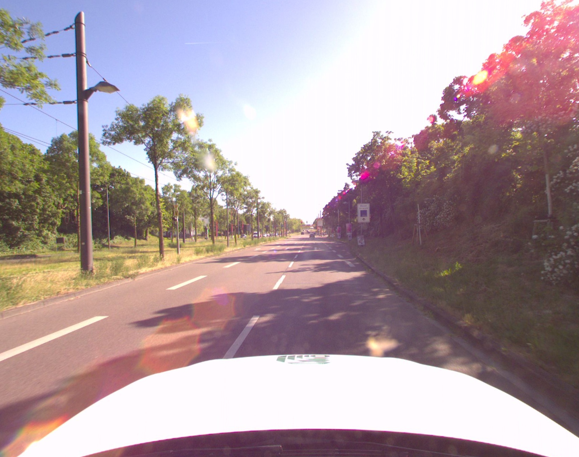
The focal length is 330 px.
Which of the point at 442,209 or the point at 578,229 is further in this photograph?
the point at 442,209

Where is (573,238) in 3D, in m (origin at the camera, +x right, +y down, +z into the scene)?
(5.09, 0.18, 5.70)

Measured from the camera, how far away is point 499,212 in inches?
562

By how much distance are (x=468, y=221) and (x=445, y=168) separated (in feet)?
15.7

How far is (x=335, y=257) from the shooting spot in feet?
66.0

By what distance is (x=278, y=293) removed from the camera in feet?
27.1

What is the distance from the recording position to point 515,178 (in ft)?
46.1

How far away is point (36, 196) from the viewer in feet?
93.6

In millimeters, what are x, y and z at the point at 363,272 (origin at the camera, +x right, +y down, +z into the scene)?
(2891, 1663, 12543)

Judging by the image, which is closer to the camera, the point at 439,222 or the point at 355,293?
the point at 355,293

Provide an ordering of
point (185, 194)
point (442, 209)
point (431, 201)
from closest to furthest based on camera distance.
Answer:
point (442, 209) < point (431, 201) < point (185, 194)

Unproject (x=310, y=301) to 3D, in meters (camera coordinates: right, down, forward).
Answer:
(0.47, 1.61, 7.28)

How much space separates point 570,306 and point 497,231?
27.3 ft

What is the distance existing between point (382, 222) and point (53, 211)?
37391 mm

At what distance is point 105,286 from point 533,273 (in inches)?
438

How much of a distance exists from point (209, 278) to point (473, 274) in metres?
8.01

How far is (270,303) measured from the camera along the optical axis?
712cm

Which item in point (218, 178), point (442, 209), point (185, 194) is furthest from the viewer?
point (185, 194)

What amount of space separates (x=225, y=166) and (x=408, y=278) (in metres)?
20.6

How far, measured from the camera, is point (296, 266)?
1511 centimetres

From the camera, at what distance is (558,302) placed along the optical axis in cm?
560

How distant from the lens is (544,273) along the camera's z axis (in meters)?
6.21

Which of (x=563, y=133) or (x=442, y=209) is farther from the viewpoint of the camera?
(x=442, y=209)
